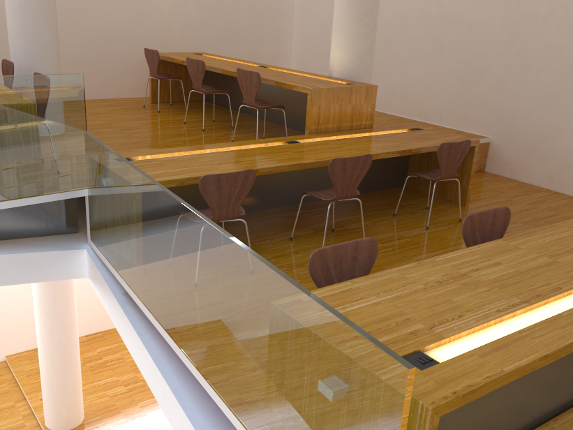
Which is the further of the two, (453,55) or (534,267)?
(453,55)

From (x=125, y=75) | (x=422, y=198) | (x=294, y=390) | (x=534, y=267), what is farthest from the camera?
(x=125, y=75)

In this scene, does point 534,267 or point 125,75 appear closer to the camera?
point 534,267

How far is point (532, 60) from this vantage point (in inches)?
248

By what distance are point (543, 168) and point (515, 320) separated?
450cm

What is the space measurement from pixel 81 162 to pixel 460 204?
131 inches

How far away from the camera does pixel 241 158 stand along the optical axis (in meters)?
4.33

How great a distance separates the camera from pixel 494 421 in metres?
2.00

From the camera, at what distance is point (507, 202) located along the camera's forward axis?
19.1ft

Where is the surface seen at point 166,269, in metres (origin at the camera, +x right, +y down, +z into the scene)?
(-0.60, 0.27, 3.08)

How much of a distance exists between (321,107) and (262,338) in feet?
10.9

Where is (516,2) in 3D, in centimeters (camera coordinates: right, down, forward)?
(231, -213, 635)

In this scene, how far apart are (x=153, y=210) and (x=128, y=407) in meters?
4.84

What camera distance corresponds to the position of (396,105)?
7.85m

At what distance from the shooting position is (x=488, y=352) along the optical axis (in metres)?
2.04

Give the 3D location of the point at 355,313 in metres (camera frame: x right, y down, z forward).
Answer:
(0.25, 0.36, 2.24)

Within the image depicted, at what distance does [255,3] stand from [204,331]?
6961mm

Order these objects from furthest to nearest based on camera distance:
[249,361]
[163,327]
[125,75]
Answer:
[125,75]
[163,327]
[249,361]

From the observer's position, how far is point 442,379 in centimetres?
187

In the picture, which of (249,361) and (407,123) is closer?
(249,361)

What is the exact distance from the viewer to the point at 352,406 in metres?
1.84

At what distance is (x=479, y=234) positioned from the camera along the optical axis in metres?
3.21

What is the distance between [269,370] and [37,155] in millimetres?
2464
